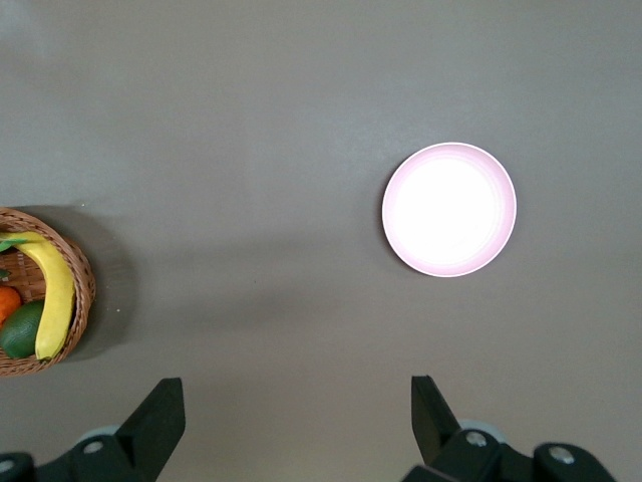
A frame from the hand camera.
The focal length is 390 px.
Q: Can I get the width of the pink plate?
A: 20.2cm
Q: Depth to the pink plate, please.
A: 58.7cm
Q: what is distance of the banana to the camera
A: 53.5cm
Q: How far does the pink plate at [449, 209] sit from the banana at [55, 291]?
A: 57.9cm
